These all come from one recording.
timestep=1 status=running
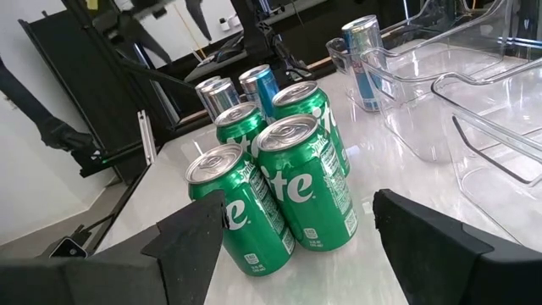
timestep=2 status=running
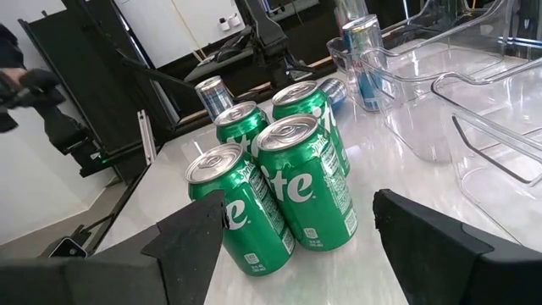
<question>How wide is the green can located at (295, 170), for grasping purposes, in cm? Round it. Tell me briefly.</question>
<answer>Probably around 6 centimeters.</answer>
